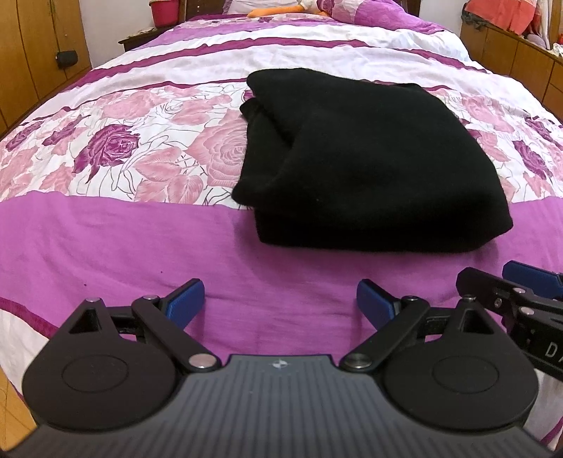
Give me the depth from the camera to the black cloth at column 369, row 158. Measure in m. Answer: Its depth is about 0.150m.
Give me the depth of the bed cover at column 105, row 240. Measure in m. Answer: Its depth is about 0.173m.
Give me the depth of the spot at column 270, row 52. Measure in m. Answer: Its depth is about 0.440m.
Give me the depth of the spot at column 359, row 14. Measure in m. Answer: Its depth is about 0.857m.
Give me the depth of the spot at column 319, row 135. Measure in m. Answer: Its depth is about 0.151m.
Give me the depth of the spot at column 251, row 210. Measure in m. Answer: Its depth is about 0.191m.
